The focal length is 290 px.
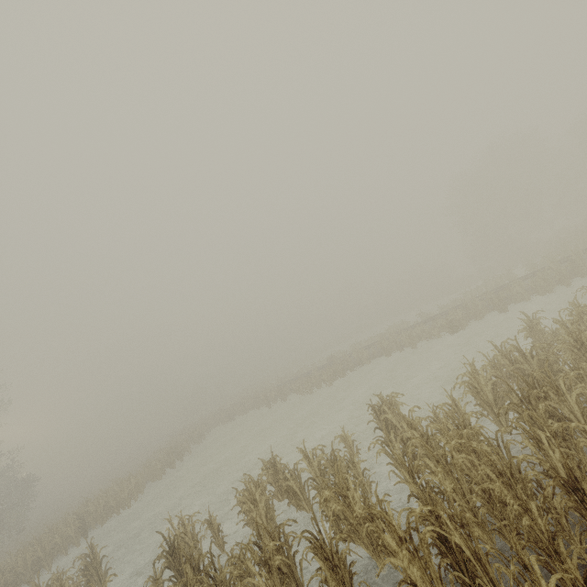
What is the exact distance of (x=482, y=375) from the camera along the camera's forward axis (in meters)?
7.91

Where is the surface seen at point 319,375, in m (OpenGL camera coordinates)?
(2.68, -8.43, -30.12)

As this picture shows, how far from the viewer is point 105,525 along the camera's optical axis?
20.1 m

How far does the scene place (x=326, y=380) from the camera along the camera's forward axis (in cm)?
2570

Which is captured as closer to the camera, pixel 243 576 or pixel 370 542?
pixel 370 542

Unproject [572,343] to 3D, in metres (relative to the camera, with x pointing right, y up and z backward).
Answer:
(6.81, -1.22, -7.16)

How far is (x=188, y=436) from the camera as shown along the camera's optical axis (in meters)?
34.2

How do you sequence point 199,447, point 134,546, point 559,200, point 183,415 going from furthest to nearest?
point 183,415
point 559,200
point 199,447
point 134,546

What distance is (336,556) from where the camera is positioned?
18.0 ft

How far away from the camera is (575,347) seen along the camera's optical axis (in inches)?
275

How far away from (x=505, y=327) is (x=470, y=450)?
47.5 feet

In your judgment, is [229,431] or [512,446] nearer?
[512,446]

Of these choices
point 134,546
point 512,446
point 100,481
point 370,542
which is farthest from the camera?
point 100,481

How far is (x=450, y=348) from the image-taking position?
1900cm

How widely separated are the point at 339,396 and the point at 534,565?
62.9 ft

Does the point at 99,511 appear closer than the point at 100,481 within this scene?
Yes

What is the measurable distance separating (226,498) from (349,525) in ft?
34.0

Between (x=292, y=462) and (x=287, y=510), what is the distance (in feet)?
13.5
